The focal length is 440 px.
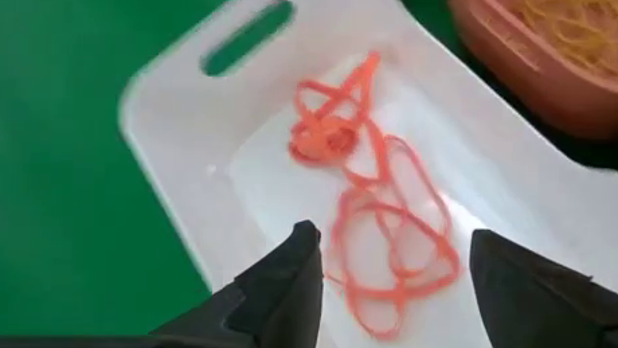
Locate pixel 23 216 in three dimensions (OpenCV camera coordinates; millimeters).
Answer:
(-192, 29, 316)

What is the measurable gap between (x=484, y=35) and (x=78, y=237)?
270mm

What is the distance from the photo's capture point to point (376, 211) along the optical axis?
230mm

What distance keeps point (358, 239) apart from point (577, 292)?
0.163 metres

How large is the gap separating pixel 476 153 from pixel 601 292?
0.162m

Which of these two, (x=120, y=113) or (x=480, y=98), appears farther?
(x=120, y=113)

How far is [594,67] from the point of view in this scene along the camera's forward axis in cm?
21.1

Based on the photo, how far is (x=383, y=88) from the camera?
0.818ft

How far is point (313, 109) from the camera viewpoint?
25.9 cm

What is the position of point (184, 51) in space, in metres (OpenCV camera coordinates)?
(-0.058, -0.058, 0.214)

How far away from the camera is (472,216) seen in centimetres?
21.2

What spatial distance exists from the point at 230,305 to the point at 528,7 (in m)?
0.252

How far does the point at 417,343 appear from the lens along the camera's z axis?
200mm

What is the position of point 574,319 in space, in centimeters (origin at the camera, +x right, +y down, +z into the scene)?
(3.9, 2.2, 6.0)

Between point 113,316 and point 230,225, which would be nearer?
point 230,225

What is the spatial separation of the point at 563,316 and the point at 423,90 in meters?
0.184

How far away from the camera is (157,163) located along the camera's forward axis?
200 mm

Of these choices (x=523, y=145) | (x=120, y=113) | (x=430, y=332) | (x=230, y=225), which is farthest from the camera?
(x=120, y=113)

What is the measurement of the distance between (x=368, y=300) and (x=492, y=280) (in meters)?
0.133

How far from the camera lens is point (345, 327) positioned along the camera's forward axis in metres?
0.215

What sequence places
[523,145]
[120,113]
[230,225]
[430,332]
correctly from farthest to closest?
[120,113] > [230,225] > [430,332] > [523,145]

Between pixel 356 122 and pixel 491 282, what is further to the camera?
pixel 356 122

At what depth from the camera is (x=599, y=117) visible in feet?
0.573
